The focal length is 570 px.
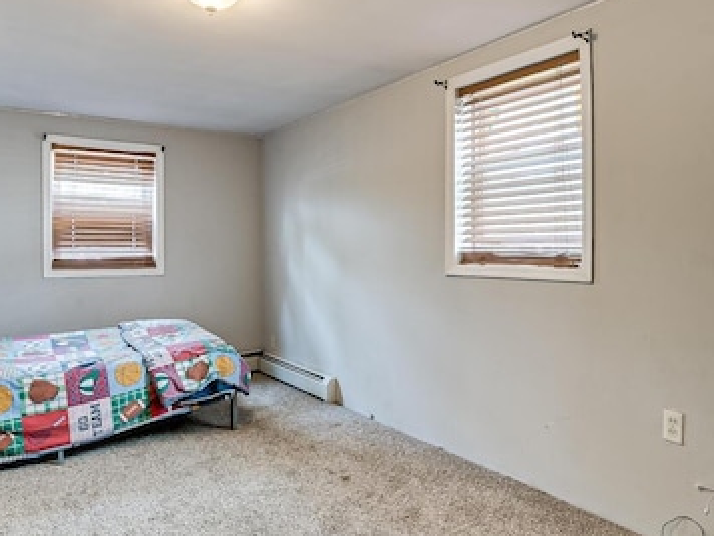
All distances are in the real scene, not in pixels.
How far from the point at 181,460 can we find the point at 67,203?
2.46m

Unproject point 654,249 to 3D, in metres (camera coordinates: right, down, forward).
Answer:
(1.18, -0.08, 2.25)

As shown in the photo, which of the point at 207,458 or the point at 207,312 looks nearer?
the point at 207,458

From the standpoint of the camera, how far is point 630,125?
2.30 metres

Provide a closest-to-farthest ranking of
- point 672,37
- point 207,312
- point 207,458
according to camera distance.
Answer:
1. point 672,37
2. point 207,458
3. point 207,312

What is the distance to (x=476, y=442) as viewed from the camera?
3.10 metres

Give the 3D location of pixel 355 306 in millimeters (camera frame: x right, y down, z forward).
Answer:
(-6, 261, 4058)

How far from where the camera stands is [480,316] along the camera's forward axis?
305 centimetres

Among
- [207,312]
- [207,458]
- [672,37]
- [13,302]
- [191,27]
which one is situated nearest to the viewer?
[672,37]

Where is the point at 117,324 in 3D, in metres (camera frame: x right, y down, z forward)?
(-1.97, 0.45, 4.75)

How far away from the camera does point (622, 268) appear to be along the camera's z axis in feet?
7.76

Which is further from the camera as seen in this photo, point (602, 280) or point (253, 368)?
point (253, 368)

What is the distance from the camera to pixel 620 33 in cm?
230

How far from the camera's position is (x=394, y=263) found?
12.0ft

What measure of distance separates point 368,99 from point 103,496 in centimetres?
280

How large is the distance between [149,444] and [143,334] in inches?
31.9

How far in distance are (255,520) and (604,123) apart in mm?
2254

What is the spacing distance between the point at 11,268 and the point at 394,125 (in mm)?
3063

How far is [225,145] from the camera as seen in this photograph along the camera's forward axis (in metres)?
5.15

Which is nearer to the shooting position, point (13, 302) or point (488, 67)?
point (488, 67)

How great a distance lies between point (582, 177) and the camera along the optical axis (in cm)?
250

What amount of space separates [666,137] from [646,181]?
0.60ft

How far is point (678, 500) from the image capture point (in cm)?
221
